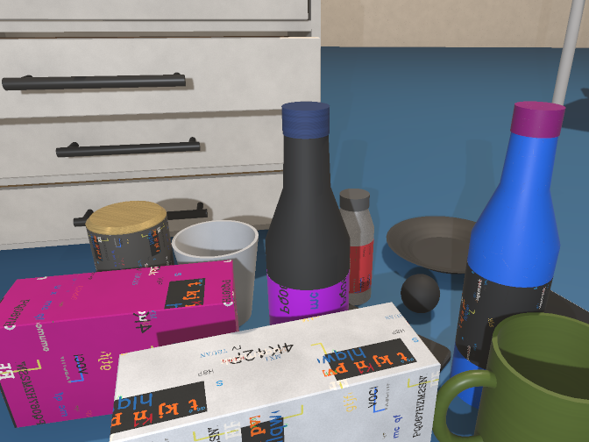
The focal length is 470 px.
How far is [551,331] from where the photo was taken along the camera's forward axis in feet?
1.018

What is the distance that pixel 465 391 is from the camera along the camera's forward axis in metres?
0.362

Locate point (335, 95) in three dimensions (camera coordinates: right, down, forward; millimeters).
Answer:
(146, -447, 1658)

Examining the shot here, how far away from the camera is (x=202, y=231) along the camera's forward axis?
1.580 feet

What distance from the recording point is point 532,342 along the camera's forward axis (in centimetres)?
31.7

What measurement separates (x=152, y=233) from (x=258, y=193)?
239mm

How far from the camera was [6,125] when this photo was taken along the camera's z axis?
559 mm

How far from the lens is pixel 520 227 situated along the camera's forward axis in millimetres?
297

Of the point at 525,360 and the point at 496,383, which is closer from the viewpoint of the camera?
the point at 496,383

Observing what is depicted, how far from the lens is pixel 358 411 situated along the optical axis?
0.854 feet

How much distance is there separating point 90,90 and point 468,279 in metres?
0.395

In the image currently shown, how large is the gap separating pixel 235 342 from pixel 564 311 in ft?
1.152

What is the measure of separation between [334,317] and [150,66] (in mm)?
321

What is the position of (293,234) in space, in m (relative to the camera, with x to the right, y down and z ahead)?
(-0.001, 0.009, 0.304)

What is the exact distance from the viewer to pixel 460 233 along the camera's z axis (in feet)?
2.028

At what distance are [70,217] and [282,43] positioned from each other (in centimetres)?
34.9

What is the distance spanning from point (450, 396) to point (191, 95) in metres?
0.374

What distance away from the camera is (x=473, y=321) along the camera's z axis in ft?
1.105

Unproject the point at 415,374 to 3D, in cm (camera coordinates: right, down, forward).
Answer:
(6.8, 8.6, 26.0)
